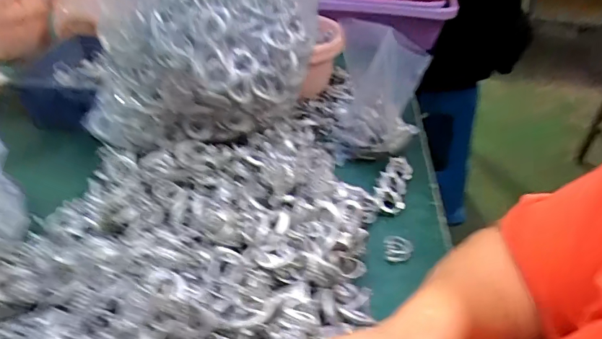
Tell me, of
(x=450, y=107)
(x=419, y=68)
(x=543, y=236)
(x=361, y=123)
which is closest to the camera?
(x=543, y=236)

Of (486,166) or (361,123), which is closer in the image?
(361,123)

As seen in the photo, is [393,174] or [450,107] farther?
[450,107]

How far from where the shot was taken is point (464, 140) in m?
1.317

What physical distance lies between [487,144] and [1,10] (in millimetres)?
1569

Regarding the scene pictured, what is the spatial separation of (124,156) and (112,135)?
38 millimetres

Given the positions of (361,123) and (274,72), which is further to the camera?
(361,123)

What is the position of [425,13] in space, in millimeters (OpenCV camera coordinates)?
(202, -253, 692)

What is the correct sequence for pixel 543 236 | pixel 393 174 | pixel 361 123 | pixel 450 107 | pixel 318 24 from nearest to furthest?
pixel 543 236, pixel 393 174, pixel 361 123, pixel 318 24, pixel 450 107

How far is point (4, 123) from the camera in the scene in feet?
2.006

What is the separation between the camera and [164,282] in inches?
12.13

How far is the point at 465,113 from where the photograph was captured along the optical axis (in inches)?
50.42

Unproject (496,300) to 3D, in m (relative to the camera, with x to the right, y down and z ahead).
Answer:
(0.127, 0.085, 0.278)

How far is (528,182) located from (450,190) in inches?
25.81

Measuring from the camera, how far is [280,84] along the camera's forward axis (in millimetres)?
422

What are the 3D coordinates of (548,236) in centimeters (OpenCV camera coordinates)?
(17.7, 4.8, 30.7)

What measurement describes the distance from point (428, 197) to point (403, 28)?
13.99 inches

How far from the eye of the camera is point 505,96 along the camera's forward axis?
1646 millimetres

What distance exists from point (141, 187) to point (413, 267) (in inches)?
10.82

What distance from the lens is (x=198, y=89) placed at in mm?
381

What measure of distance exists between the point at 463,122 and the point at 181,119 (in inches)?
41.96

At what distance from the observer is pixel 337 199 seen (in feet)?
1.310

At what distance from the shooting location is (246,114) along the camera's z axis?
1.379 feet
